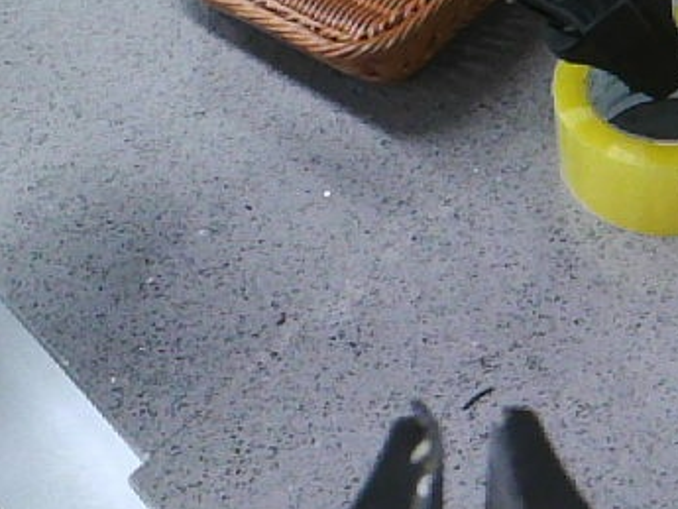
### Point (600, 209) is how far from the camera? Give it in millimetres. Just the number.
457

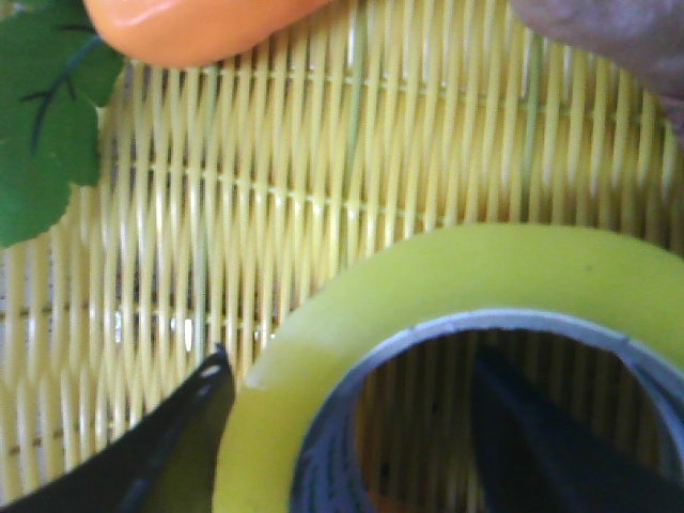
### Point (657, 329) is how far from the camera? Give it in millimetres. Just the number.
85

